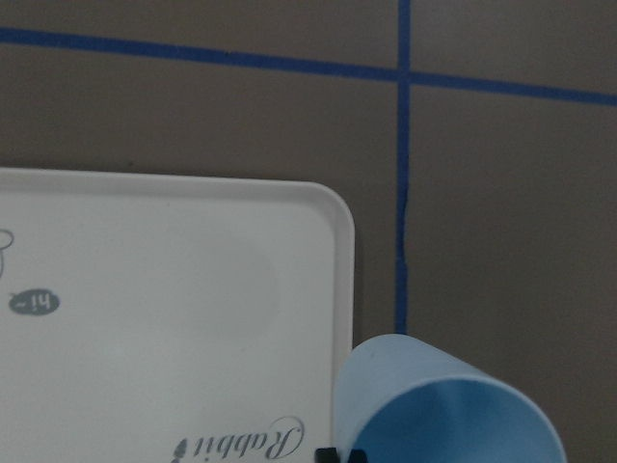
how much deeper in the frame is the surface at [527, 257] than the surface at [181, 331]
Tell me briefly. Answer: About 62 millimetres.
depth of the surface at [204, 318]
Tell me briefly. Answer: 304 millimetres, roughly.
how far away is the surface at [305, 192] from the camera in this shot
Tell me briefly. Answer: 320 millimetres.
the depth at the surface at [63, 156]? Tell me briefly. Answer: The camera is 291 millimetres from the surface at [63, 156].
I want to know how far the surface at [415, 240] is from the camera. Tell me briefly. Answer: Close to 342 millimetres.
